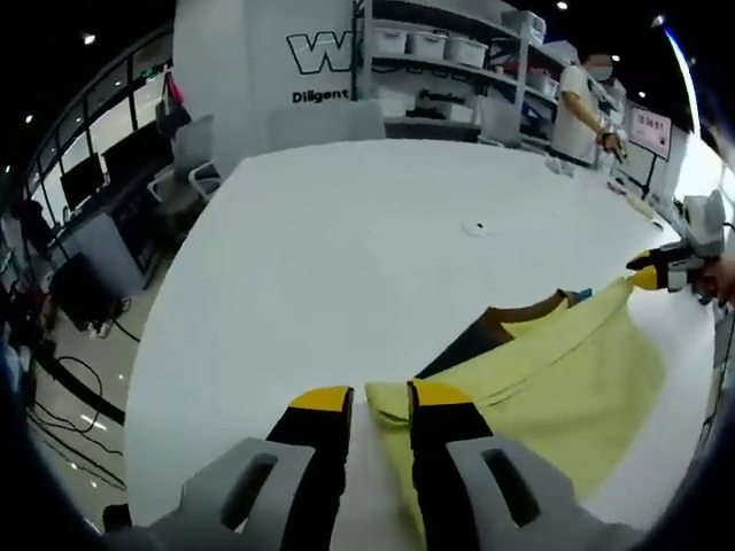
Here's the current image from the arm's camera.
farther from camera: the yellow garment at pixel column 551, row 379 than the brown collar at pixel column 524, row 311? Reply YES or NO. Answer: NO
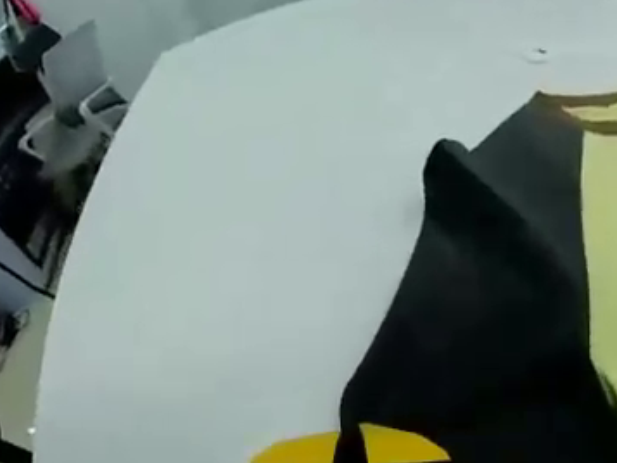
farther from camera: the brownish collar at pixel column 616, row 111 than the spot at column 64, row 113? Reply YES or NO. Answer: NO
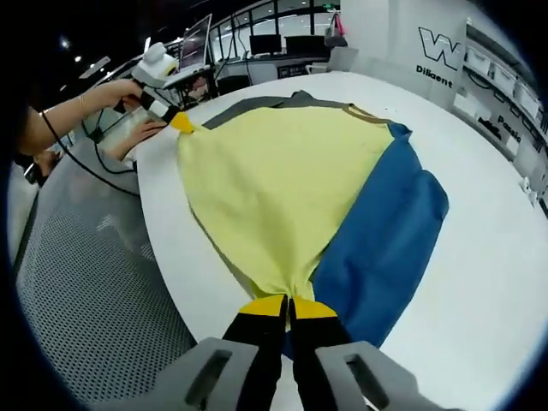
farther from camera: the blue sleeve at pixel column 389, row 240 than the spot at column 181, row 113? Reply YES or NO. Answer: NO
